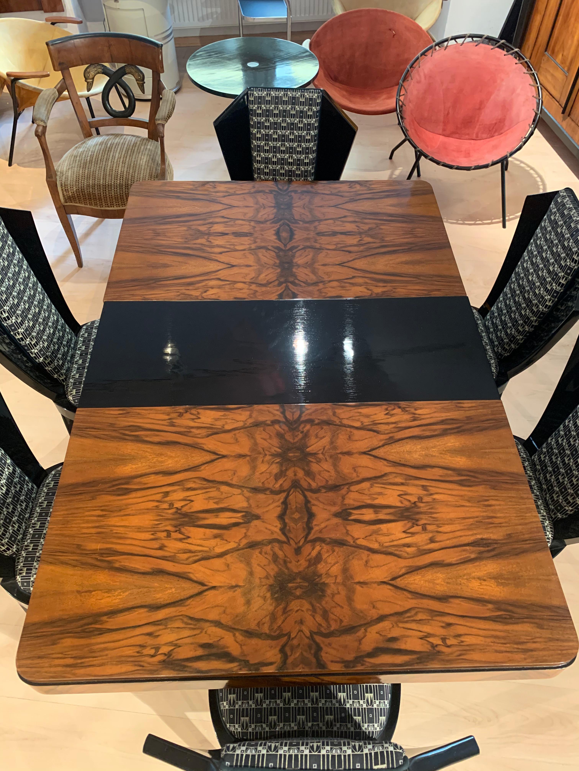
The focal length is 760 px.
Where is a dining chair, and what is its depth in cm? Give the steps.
Location: (109, 153)
Edges: (81, 266), (118, 32)
Span in pixels = sqrt((118 - 81)^2 + (266 - 32)^2) = 237 px
Actual span ≈ 92.0 cm
Depth = focal length * actual span / span in pixels = 760 * 92.0 / 237 = 295.0 cm
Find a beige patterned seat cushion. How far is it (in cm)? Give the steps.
Location: (107, 170)
Edges: (58, 185), (166, 156)
Span in pixels = sqrt((166 - 58)^2 + (185 - 156)^2) = 112 px
Actual span ≈ 43.5 cm
Depth = focal length * actual span / span in pixels = 760 * 43.5 / 112 = 295.2 cm
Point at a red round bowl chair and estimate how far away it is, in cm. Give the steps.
Location: (469, 104)
Edges: (390, 156), (529, 62)
Span in pixels = sqrt((529 - 390)^2 + (156 - 62)^2) = 168 px
Actual span ≈ 72.3 cm
Depth = focal length * actual span / span in pixels = 760 * 72.3 / 168 = 327.1 cm
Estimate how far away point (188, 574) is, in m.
1.706
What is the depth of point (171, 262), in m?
2.191
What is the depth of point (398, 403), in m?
1.940
